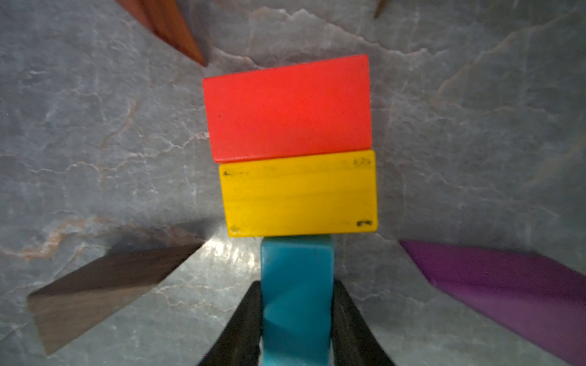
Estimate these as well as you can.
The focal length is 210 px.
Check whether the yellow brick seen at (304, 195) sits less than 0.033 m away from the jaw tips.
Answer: No.
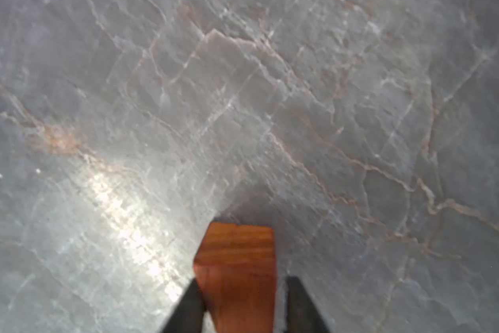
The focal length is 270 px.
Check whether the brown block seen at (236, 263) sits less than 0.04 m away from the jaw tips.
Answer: Yes.
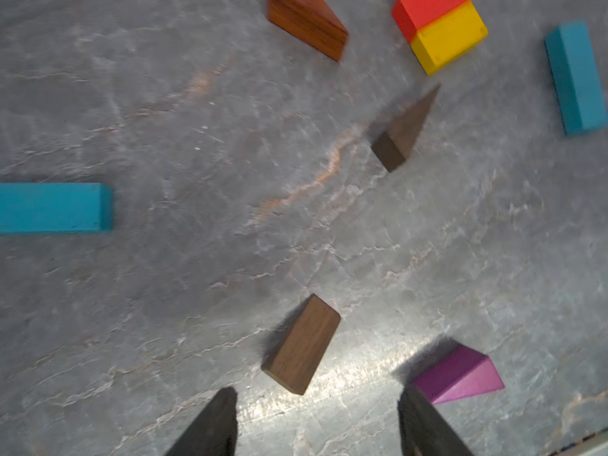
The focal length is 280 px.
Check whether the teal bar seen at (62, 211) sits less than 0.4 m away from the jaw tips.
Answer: Yes.
